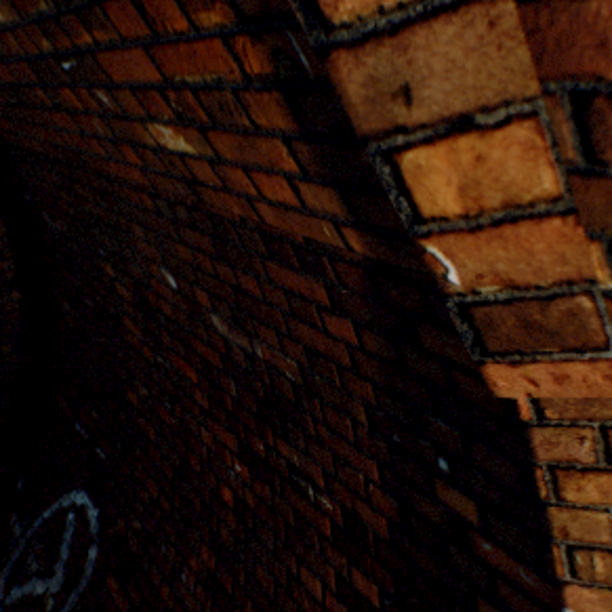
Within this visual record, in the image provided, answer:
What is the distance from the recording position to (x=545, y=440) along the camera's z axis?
1049mm

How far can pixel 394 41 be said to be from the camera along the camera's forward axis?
0.70 meters

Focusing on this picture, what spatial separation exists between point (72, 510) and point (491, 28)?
14.0 feet

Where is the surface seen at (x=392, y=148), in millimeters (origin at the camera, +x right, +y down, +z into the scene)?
(100, -173, 794)

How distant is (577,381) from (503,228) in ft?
0.95

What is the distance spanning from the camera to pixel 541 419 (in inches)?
40.7

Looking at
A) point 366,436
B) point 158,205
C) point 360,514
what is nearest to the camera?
point 366,436

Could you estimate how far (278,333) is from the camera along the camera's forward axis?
7.24ft

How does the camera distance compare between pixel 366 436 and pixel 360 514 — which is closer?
pixel 366 436

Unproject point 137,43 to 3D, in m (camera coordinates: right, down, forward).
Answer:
(-0.32, -0.50, 1.40)

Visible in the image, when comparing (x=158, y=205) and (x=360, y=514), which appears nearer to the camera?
(x=360, y=514)

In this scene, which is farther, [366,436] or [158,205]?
[158,205]

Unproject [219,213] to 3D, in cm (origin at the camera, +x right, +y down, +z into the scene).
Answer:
(-26, -27, 214)

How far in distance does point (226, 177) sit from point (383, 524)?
110 centimetres

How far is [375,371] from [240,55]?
35.6 inches

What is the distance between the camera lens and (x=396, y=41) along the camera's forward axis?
0.70 metres

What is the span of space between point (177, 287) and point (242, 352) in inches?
22.2

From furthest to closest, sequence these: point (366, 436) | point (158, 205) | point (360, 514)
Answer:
point (158, 205)
point (360, 514)
point (366, 436)

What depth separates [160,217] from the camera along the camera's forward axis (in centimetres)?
272

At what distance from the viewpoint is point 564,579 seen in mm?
1137

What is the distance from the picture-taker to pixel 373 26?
701 mm

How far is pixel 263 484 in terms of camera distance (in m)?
2.63

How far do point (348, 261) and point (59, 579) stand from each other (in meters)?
3.30
